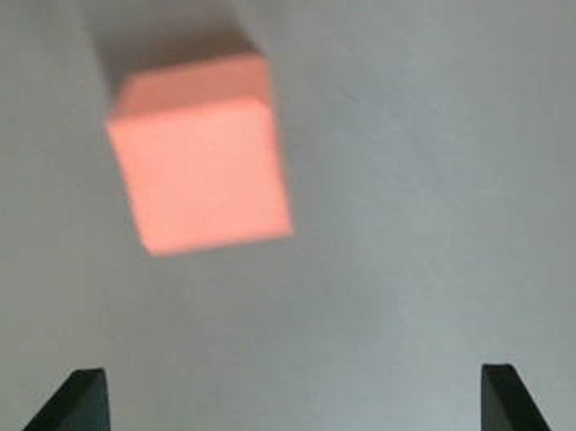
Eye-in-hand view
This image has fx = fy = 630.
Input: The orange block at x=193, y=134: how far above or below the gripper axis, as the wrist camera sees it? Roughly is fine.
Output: Up: 6 cm.
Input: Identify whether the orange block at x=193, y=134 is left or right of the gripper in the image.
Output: Left.
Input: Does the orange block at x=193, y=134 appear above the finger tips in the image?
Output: Yes.
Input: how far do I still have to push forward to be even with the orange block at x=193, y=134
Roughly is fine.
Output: About 8 cm.
